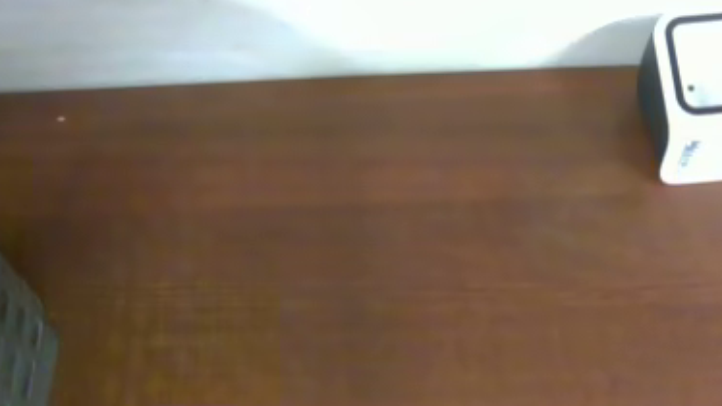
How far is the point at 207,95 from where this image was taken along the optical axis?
650 mm

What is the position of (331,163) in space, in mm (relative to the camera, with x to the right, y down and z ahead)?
(-26, -35, 584)

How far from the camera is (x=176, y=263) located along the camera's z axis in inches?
21.35

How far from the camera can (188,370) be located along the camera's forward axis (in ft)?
1.598

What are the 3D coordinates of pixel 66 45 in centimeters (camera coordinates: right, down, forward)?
(-28.1, -14.9, 63.5)

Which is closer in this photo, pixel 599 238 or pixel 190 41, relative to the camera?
pixel 599 238

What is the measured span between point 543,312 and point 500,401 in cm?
8.0

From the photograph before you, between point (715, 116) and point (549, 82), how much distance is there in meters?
0.166

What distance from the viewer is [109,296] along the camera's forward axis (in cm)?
53.3

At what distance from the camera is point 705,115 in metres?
0.485

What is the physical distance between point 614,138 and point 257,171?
0.328 meters

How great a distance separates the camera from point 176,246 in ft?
1.812

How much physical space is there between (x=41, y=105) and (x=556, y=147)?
513 mm

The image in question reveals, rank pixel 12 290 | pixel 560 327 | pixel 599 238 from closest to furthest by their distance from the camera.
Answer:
pixel 12 290, pixel 560 327, pixel 599 238

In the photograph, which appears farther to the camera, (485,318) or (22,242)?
(22,242)

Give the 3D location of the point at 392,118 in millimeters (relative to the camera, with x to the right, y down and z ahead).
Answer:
(31, -79, 605)

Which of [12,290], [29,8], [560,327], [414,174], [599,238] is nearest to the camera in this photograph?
[12,290]

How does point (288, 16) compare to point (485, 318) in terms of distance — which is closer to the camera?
point (485, 318)

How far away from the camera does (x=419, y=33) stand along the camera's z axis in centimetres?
59.7

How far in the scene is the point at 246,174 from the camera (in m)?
0.587

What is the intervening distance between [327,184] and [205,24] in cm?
18.8

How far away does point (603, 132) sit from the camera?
568 mm

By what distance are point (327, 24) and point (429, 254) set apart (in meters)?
0.235
